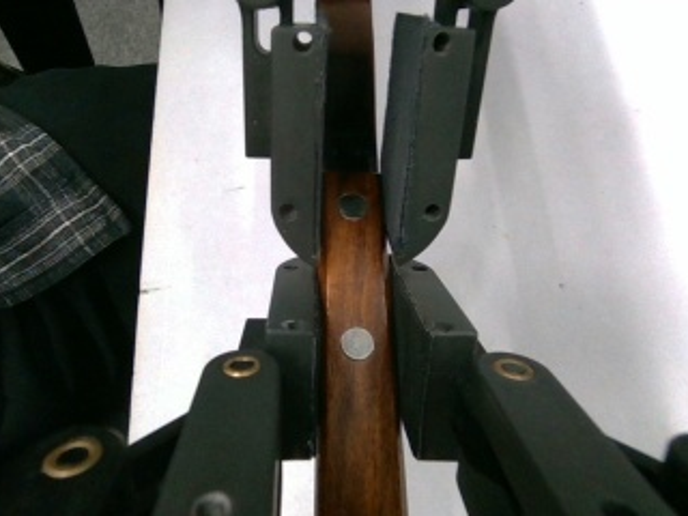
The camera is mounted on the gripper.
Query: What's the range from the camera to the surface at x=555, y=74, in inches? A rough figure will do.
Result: 7 in
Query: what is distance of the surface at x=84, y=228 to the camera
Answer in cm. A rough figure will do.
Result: 22 cm
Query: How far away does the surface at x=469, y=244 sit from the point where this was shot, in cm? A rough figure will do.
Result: 15 cm
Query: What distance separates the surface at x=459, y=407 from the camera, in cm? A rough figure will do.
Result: 7 cm
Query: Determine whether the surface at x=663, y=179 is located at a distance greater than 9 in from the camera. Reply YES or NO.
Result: NO
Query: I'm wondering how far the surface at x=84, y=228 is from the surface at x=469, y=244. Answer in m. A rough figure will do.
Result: 0.18 m
